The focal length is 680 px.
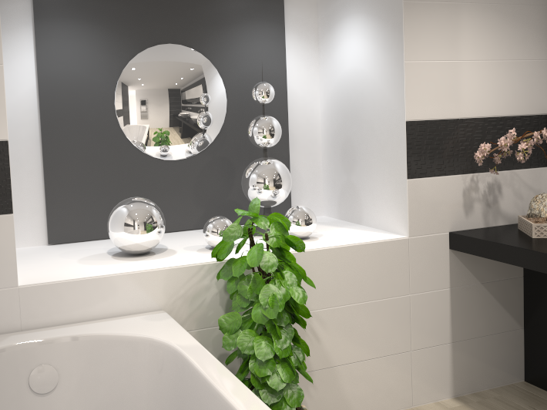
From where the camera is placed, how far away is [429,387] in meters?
3.46

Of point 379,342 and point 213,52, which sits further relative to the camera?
point 213,52

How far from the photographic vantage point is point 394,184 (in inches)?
133

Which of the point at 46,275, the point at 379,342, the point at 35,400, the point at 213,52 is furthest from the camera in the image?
the point at 213,52

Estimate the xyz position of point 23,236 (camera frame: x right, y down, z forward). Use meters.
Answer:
(-1.25, 0.16, 3.39)

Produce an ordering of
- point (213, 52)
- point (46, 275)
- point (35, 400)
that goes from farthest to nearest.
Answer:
point (213, 52) > point (46, 275) > point (35, 400)

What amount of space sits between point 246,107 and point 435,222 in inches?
47.2

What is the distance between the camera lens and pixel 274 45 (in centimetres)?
381

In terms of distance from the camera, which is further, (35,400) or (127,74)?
(127,74)

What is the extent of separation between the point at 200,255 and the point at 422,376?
1282 mm

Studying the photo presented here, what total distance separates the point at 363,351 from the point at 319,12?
1909 millimetres

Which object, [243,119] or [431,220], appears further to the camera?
[243,119]

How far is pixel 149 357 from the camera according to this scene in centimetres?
249

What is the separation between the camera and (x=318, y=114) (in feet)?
13.1

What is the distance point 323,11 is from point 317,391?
2.07 metres

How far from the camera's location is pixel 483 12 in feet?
11.1

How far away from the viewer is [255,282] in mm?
2652

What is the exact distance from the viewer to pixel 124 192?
3548mm

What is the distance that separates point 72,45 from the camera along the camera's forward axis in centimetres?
336

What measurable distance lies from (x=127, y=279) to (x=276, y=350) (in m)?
0.67

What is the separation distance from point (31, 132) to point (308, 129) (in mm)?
1545

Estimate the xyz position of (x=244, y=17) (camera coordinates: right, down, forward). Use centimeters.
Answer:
(-16, -104, 372)

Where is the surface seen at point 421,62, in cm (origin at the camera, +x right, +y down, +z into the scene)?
(70, -68, 325)
